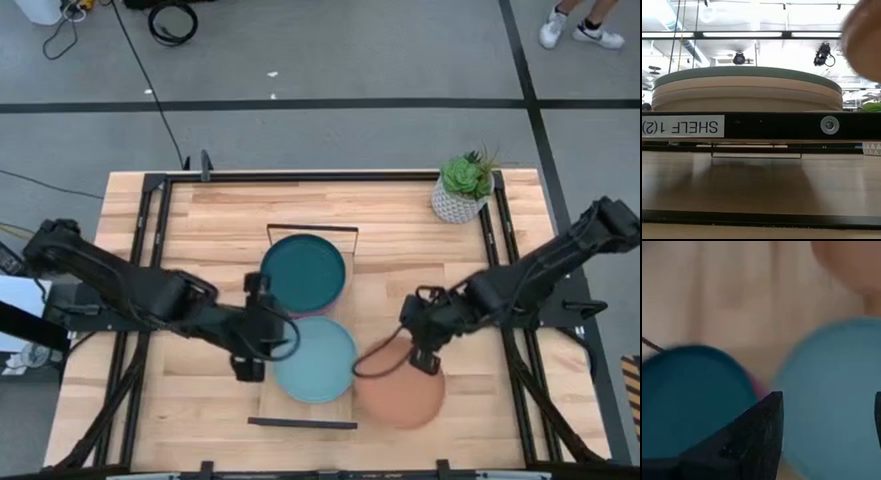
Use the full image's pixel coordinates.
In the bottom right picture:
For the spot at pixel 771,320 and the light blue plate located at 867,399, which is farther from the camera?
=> Depth comparison of the spot at pixel 771,320 and the light blue plate located at 867,399: the farther is the spot at pixel 771,320.
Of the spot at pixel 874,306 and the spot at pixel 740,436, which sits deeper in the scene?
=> Between the spot at pixel 874,306 and the spot at pixel 740,436, the greater distance from the camera belongs to the spot at pixel 874,306.
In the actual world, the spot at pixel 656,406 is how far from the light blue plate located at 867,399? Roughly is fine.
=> The vector from the spot at pixel 656,406 to the light blue plate located at 867,399 has a length of 23 cm.
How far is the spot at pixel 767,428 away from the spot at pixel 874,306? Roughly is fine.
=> The direct distance between the spot at pixel 767,428 and the spot at pixel 874,306 works out to 36 cm.
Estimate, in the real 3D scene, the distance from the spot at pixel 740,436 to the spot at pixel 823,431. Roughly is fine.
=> The vector from the spot at pixel 740,436 to the spot at pixel 823,431 has a length of 25 cm.
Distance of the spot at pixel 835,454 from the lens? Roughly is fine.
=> By my estimate, the spot at pixel 835,454 is 29 cm from the camera.
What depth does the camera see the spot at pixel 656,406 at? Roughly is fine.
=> The spot at pixel 656,406 is at a depth of 34 cm.
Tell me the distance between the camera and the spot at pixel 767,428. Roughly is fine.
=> From the viewpoint of this photo, the spot at pixel 767,428 is 8 cm away.
